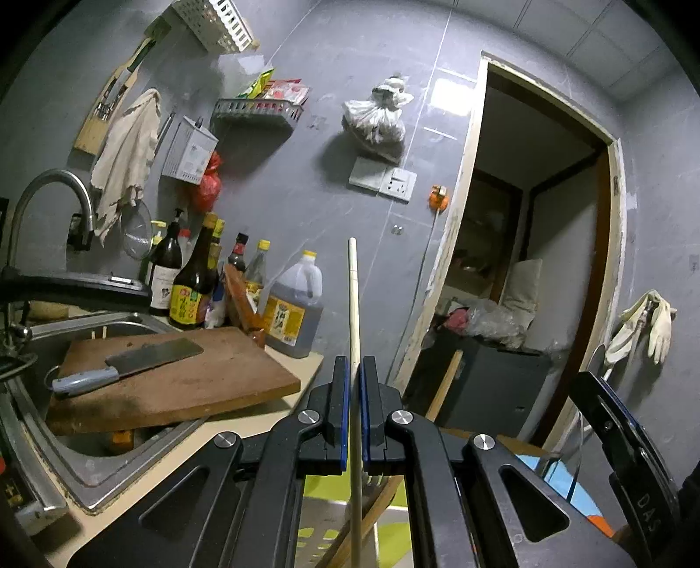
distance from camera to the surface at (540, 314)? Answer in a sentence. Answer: The surface at (540, 314) sits about 131.1 cm away.
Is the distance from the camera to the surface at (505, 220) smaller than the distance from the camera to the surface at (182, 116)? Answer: no
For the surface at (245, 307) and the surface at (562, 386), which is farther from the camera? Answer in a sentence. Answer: The surface at (562, 386) sits farther back.
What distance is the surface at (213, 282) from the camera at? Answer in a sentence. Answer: Its depth is about 56.7 cm.
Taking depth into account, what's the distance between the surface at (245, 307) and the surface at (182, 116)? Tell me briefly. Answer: Around 54.9 cm.
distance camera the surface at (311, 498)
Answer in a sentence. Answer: Its depth is about 11.2 cm.
